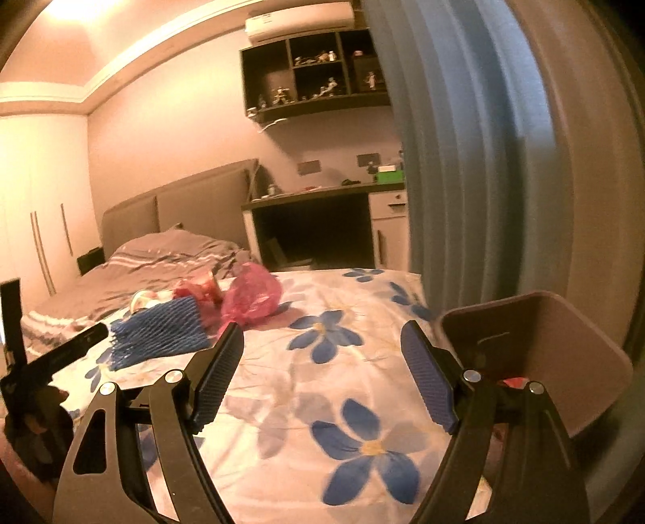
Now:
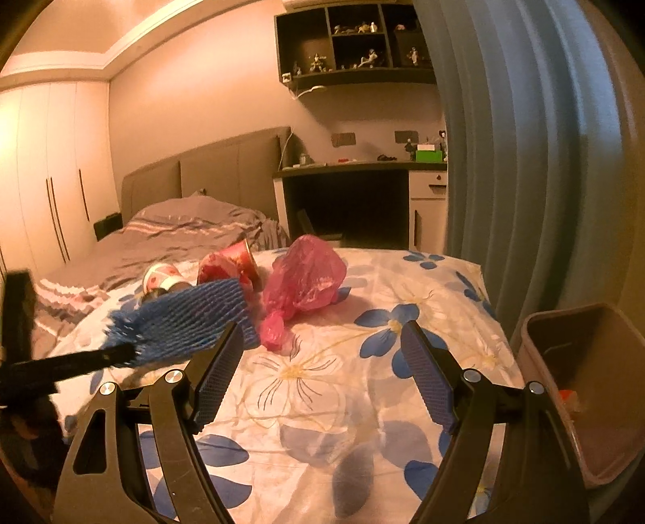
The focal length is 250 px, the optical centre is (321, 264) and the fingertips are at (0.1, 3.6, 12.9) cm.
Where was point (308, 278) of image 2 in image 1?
[251, 295]
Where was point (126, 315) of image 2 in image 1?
[119, 329]
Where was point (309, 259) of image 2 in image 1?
[252, 280]
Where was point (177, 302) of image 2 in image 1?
[151, 316]
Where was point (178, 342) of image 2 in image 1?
[153, 346]
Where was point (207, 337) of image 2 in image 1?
[173, 341]
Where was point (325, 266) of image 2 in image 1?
[262, 284]
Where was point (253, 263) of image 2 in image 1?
[217, 287]
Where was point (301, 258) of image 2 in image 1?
[246, 280]
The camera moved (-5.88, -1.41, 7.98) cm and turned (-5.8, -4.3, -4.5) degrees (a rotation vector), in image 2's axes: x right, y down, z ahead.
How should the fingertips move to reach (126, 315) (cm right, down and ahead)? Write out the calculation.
Match in image 1: (119, 329)
Lens distortion: too large to triangulate
Estimated depth: about 21.1 cm
Right of the camera: about -21.7 cm
Down from the camera: about 5.8 cm
Offset = (right, down, depth) - fingertips = (-21.7, 5.8, 21.1) - (0.1, 3.6, 12.9) = (-21.8, 2.2, 8.2) cm
Would closing now pinch that exact spot? no
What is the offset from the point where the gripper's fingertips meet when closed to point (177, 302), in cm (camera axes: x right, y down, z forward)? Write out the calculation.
Match in image 1: (151, 316)
Lens distortion: too large to triangulate
Estimated depth: about 21.9 cm
Right of the camera: about -14.4 cm
Down from the camera: about 3.9 cm
Offset = (right, down, depth) - fingertips = (-14.4, 3.9, 21.9) - (0.1, 3.6, 12.9) = (-14.5, 0.3, 9.0) cm
Would closing now pinch that exact spot? no
